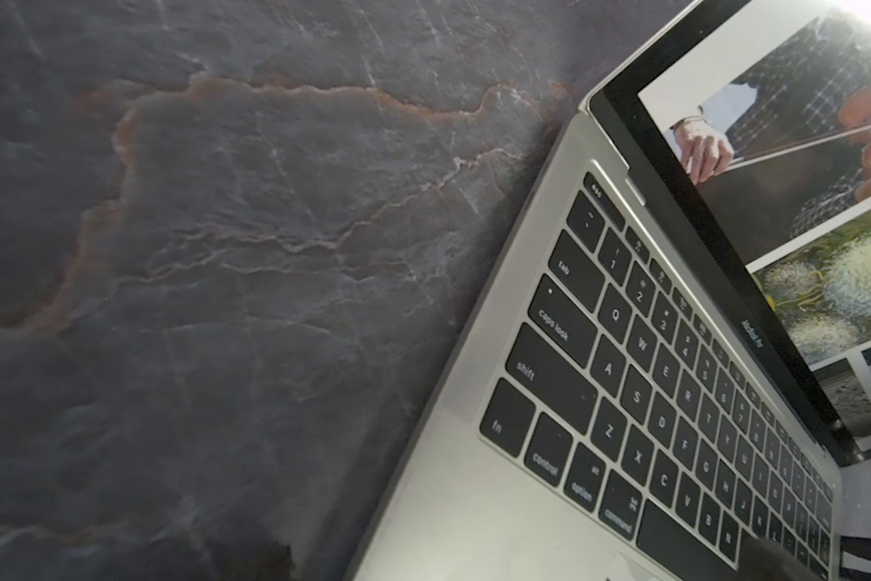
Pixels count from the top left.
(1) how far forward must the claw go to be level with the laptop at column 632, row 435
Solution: Approximately 71 millimetres.
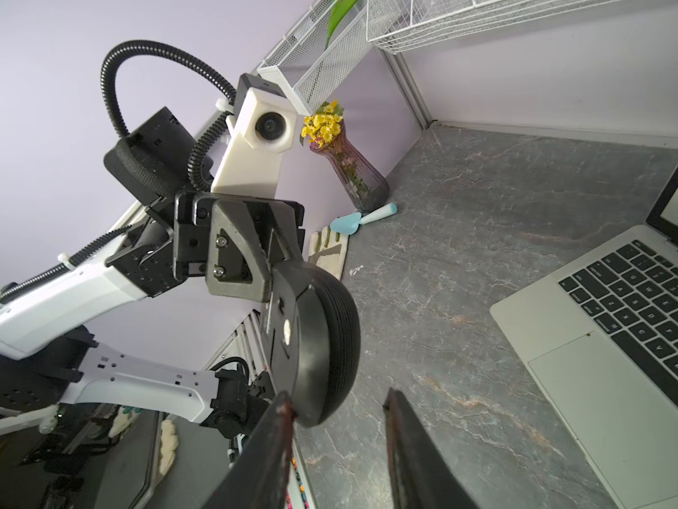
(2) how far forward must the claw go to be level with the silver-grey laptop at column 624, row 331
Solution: Approximately 186 millimetres.
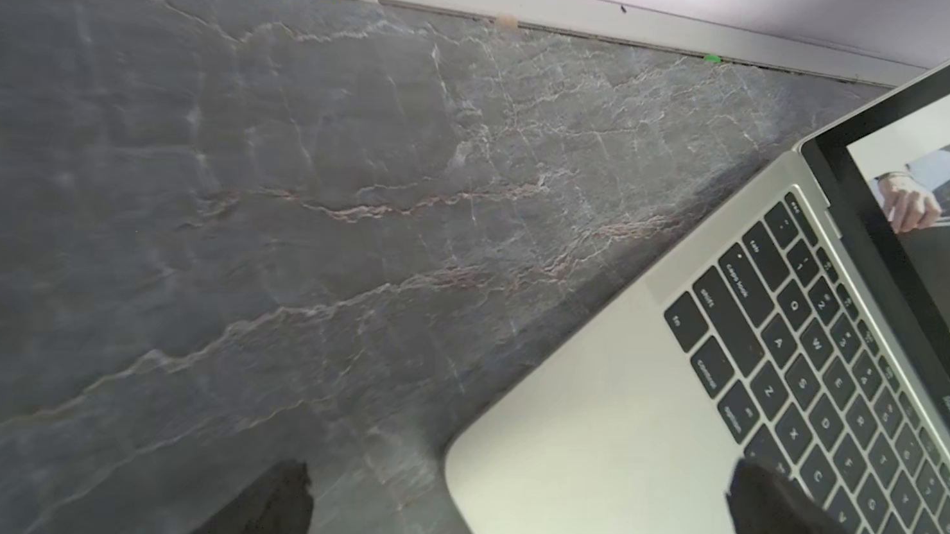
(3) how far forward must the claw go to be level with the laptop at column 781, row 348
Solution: Approximately 85 millimetres.
